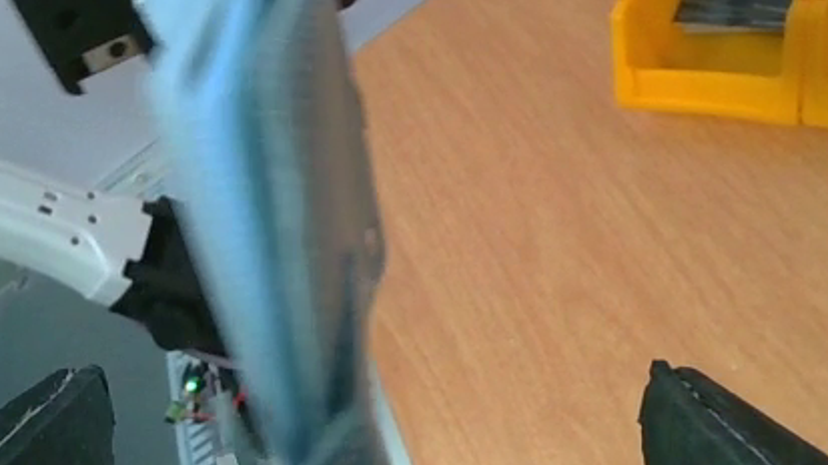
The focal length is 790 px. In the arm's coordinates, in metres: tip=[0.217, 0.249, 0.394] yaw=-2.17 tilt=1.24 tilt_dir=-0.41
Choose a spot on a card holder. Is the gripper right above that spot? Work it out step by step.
Card holder: pixel (267, 197)
Going straight down, the gripper lands at: (376, 409)
Offset right in the image ≈ 0.003 m
Offset up in the image ≈ 0.011 m
Image right, in the arm's axes = (cos(yaw), sin(yaw)) = (cos(-2.17), sin(-2.17)) = (-0.564, -0.826)
Image up, in the arm's axes = (-sin(yaw), cos(yaw)) = (0.826, -0.564)
Move = offset right × image right + offset up × image up = 0.003 × (-0.564, -0.826) + 0.011 × (0.826, -0.564) = (0.007, -0.009) m
Goal = tip + move = (0.217, 0.249) + (0.007, -0.009) = (0.224, 0.240) m
Length of the move = √(0.007² + (-0.009)²) = 0.011 m
Lined up (within 0.02 m)? 0.011 < 0.02, so yes
